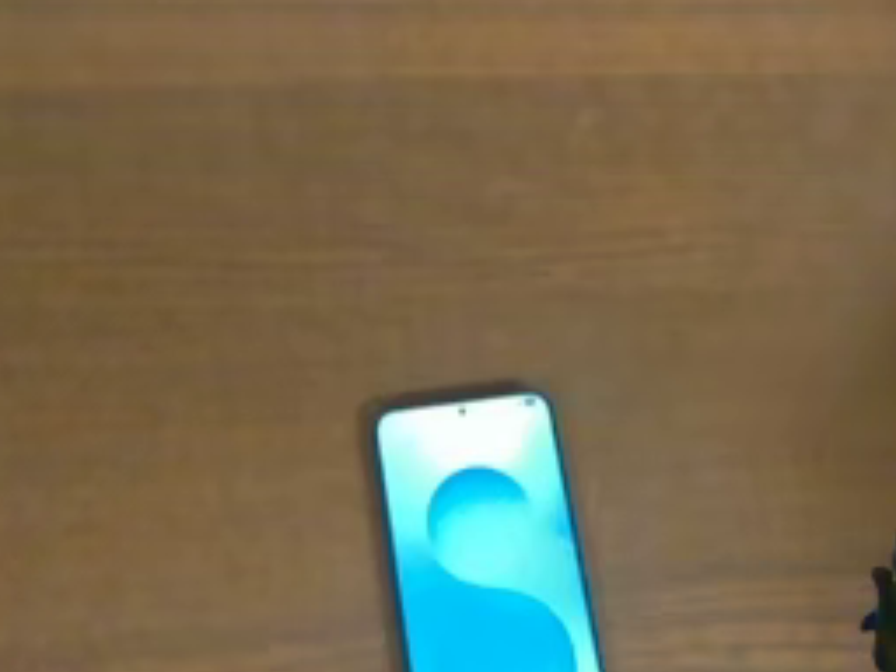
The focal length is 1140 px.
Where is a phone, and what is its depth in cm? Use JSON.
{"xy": [488, 561], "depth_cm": 44.9}
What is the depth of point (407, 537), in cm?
45.0
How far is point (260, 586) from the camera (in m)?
0.44
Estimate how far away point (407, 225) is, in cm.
50.7
